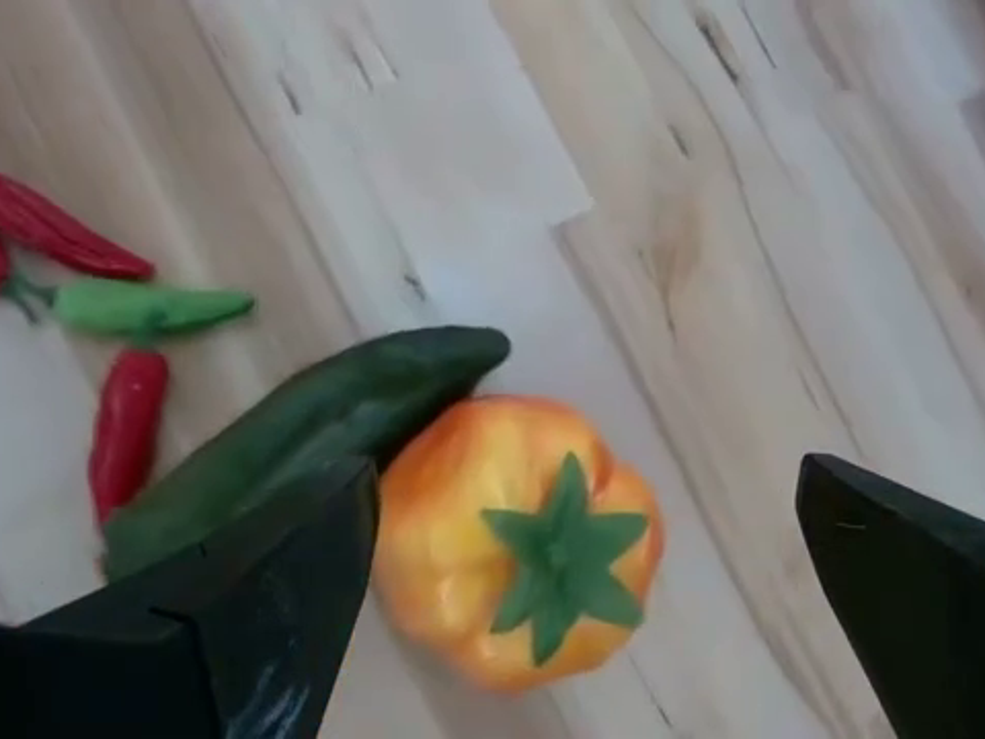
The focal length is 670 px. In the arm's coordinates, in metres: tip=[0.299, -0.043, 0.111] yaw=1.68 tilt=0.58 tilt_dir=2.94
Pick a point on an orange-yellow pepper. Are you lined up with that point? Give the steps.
Orange-yellow pepper: at (520, 542)
Spot straight below the gripper: (531, 491)
Error right in the picture ≈ -0.003 m
Error up in the picture ≈ -0.012 m
Picture right, in the arm's axes = (cos(yaw), sin(yaw)) = (cos(1.68), sin(1.68)) = (-0.109, 0.994)
Picture up, in the arm's axes = (-sin(yaw), cos(yaw)) = (-0.994, -0.109)
Move = error right · picture right + error up · picture up = -0.003 · (-0.109, 0.994) + (-0.012) · (-0.994, -0.109) = (0.012, -0.002) m
New position = tip + move = (0.299, -0.043) + (0.012, -0.002) = (0.311, -0.045) m
Length of the move = √(0.012² + (-0.002)²) = 0.012 m
Lined up (within 0.02 m)? 0.012 < 0.02, so yes
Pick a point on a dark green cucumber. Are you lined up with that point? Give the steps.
Dark green cucumber: at (284, 440)
Spot straight below the gripper: (531, 491)
Error right in the picture ≈ -0.064 m
Error up in the picture ≈ 0.014 m
Picture right, in the arm's axes = (cos(yaw), sin(yaw)) = (cos(1.68), sin(1.68)) = (-0.109, 0.994)
Picture up, in the arm's axes = (-sin(yaw), cos(yaw)) = (-0.994, -0.109)
Move = error right · picture right + error up · picture up = -0.064 · (-0.109, 0.994) + 0.014 · (-0.994, -0.109) = (-0.007, -0.065) m
New position = tip + move = (0.299, -0.043) + (-0.007, -0.065) = (0.292, -0.108) m
Length of the move = √((-0.007)² + (-0.065)²) = 0.065 m
Lined up (within 0.02 m)? 0.065 ≥ 0.02, so no
